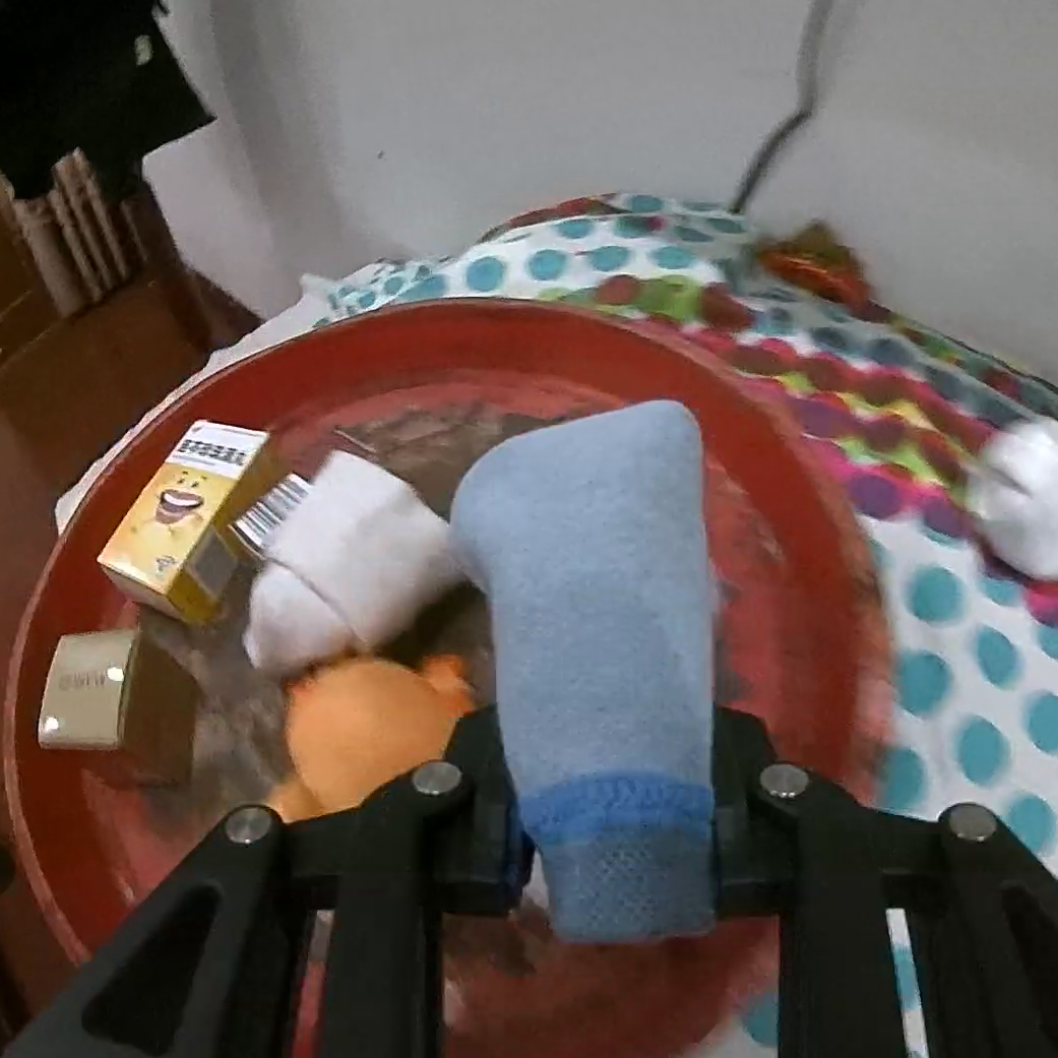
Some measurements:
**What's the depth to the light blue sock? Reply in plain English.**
9.5 cm.

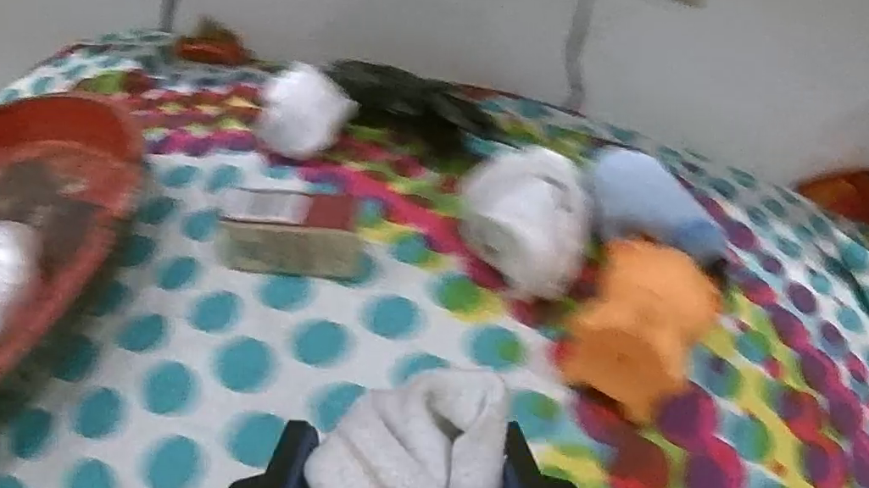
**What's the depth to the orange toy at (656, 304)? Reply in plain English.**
17.5 cm.

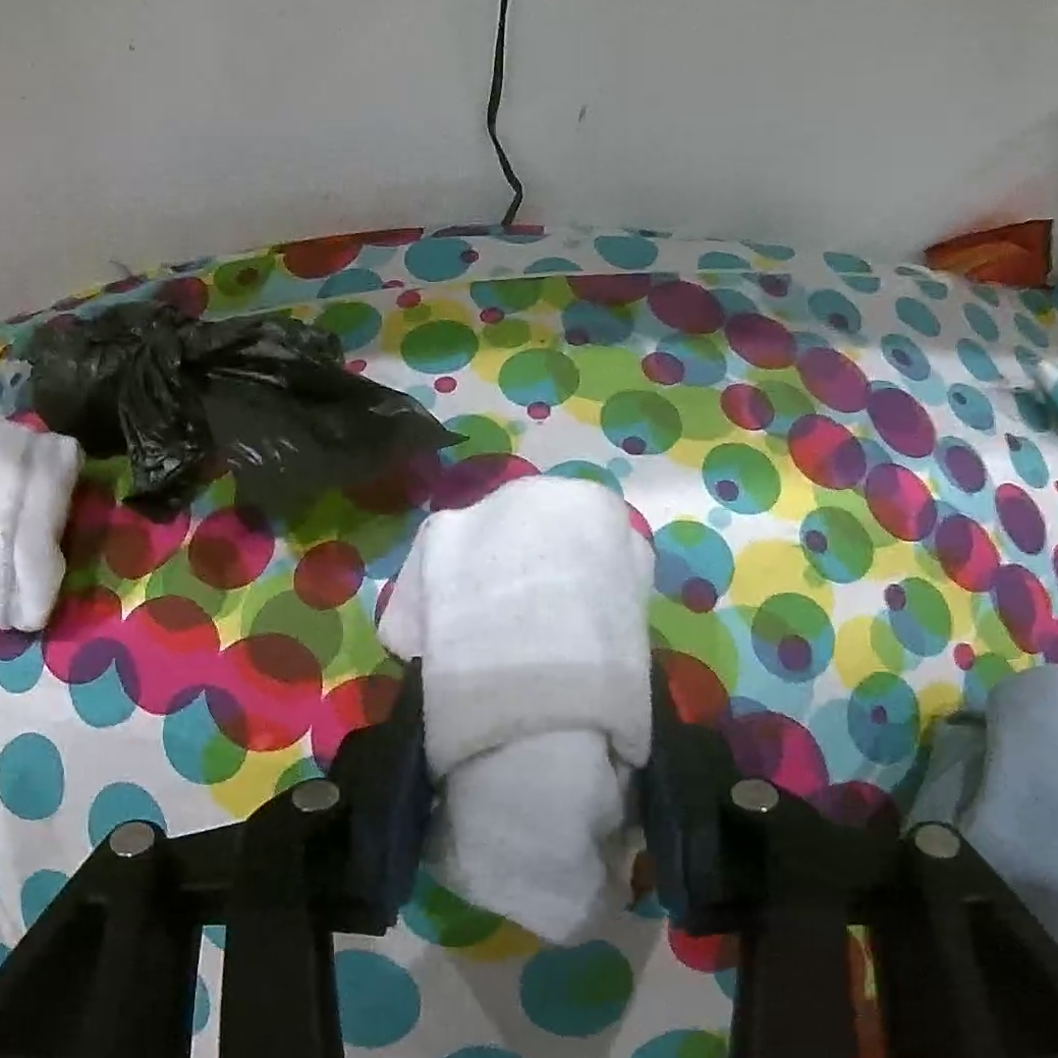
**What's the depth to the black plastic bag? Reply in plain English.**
12.9 cm.

